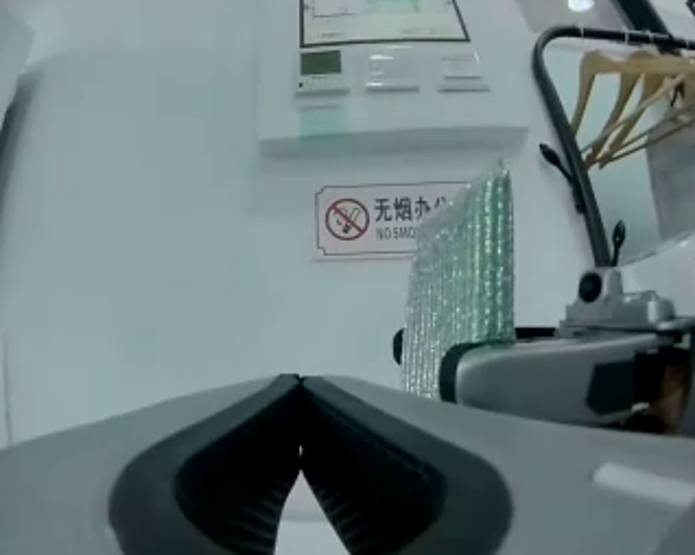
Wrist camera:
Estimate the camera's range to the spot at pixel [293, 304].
About 471 mm.
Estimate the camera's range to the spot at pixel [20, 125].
About 481 mm.
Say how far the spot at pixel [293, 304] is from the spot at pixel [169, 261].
About 209 mm.
